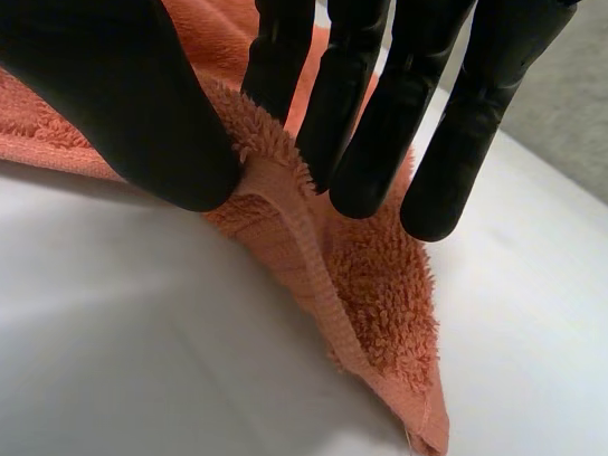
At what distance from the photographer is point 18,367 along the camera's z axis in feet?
0.49

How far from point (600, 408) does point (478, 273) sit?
99mm

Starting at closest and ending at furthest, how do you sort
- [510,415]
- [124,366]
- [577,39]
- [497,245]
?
[124,366], [510,415], [497,245], [577,39]

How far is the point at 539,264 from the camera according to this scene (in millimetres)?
330

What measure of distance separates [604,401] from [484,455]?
0.339 ft

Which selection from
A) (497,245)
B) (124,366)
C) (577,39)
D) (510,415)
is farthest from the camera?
(577,39)

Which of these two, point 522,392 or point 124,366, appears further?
point 522,392

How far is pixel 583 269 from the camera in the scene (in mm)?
350

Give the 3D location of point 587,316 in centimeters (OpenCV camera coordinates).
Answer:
(19.5, 6.1, 30.5)

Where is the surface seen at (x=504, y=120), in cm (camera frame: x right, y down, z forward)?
(25.0, -13.5, 55.2)

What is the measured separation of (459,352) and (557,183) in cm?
33.1

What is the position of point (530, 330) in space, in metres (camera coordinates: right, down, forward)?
(0.140, 0.063, 0.274)

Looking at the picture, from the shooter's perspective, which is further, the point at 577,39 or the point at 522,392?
the point at 577,39

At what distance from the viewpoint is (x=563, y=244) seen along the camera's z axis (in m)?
0.37

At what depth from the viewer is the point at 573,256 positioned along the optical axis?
36.1 centimetres

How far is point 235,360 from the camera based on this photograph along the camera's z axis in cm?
18.0

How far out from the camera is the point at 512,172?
0.46 m

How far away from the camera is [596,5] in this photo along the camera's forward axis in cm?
47.9

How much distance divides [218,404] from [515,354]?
0.582 ft

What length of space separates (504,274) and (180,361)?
9.01 inches

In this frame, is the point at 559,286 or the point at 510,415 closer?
the point at 510,415

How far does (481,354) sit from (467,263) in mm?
72

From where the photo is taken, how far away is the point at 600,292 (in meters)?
0.33
